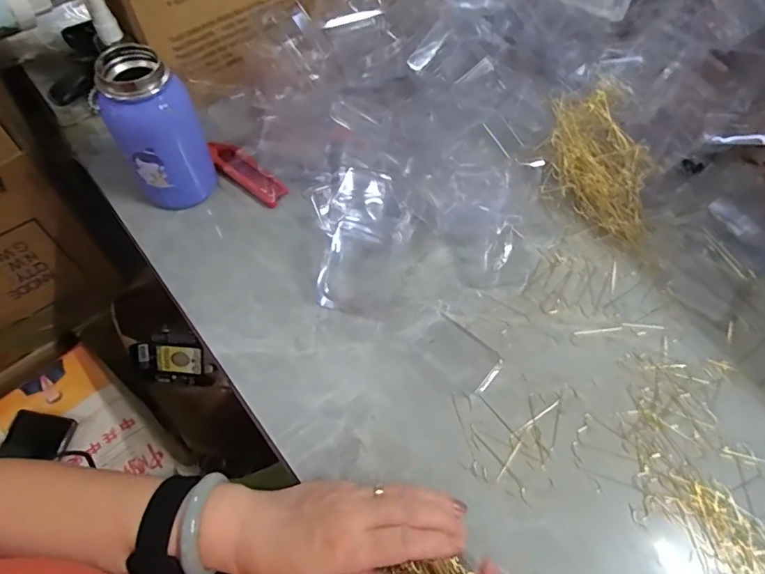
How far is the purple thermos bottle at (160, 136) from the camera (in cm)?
46.1
